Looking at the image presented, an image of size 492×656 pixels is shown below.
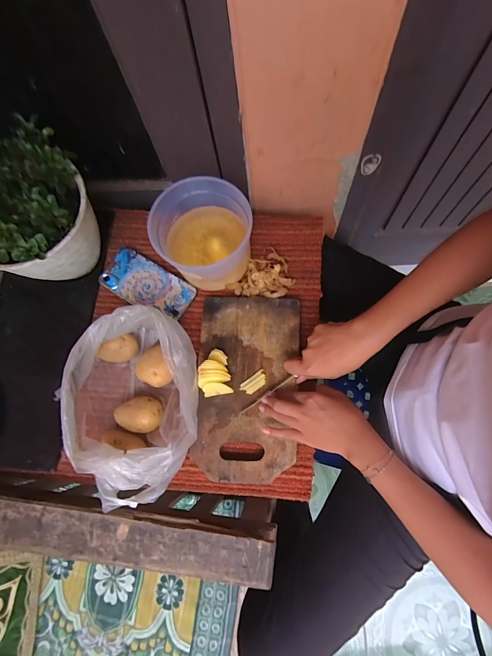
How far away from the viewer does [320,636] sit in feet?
1.218

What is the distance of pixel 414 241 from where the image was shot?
86.5 centimetres

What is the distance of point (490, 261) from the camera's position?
32.0 cm

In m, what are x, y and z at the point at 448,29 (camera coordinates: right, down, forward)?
(0.230, -0.333, 0.355)

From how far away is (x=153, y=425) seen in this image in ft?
1.480

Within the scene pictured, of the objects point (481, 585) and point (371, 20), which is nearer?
point (481, 585)

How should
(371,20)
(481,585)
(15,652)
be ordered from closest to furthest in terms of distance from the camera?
(481,585), (371,20), (15,652)

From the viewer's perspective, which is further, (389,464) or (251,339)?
(251,339)

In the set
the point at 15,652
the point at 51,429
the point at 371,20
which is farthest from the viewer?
the point at 15,652

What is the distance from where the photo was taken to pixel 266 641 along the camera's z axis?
0.380 metres

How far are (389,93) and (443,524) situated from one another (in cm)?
50.7

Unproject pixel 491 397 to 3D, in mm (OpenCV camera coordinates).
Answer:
(199, 57, 233)

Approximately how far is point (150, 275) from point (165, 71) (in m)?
0.267

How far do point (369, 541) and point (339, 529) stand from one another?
0.039 m

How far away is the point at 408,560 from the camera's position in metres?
0.361

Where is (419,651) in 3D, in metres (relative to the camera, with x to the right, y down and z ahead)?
(0.461, 0.859, 0.734)

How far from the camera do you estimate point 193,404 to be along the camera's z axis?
1.435ft

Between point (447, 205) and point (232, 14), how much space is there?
0.630 m

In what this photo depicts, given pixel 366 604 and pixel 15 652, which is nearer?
pixel 366 604

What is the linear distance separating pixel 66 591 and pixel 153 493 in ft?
1.375

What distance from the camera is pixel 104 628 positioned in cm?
58.5

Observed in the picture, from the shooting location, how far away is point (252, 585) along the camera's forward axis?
1.212 ft

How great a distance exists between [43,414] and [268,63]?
0.567 m
